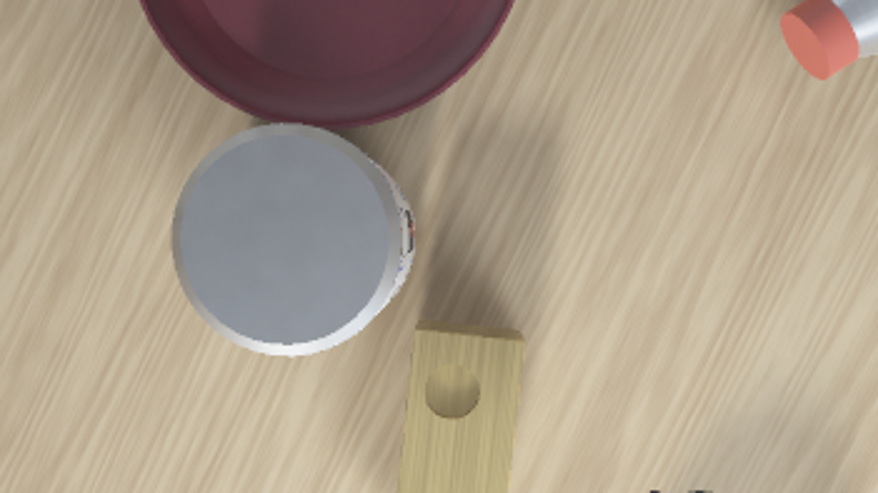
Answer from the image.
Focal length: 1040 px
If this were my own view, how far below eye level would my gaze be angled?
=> Roughly 89 degrees
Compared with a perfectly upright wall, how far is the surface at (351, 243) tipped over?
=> Roughly 90 degrees
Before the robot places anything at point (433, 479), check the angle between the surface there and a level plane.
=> Roughly 0 degrees
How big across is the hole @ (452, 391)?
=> Roughly 21 mm
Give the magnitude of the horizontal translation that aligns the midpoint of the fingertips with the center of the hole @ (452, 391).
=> Roughly 12 mm
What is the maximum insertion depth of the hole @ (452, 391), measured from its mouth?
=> Roughly 5 mm
